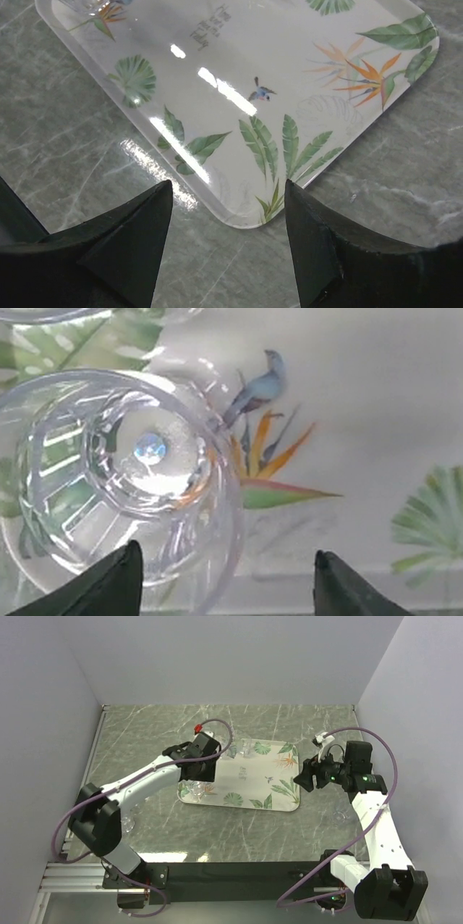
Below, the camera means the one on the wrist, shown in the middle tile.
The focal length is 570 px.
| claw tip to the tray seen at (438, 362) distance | 139 millimetres. |
